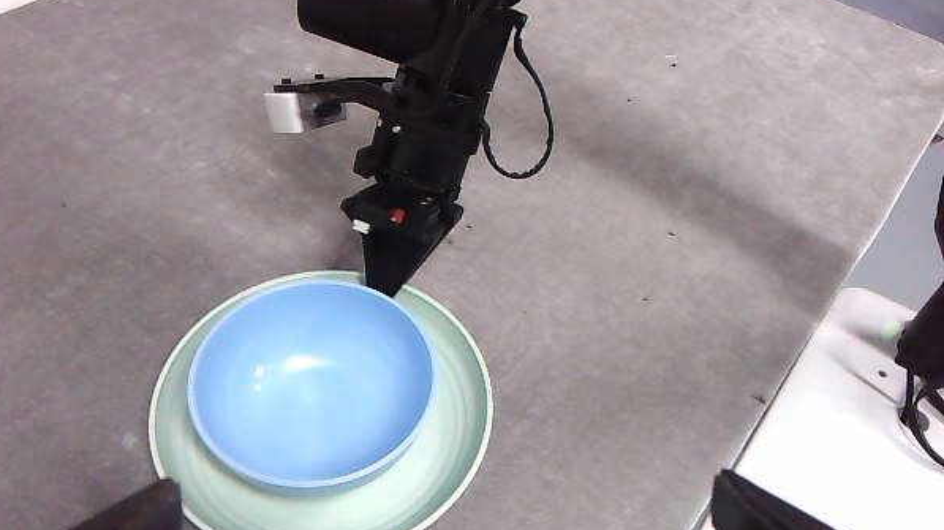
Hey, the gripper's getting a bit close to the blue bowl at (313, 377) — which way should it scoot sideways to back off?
right
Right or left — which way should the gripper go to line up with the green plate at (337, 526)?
left
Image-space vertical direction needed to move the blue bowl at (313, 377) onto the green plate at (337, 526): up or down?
down
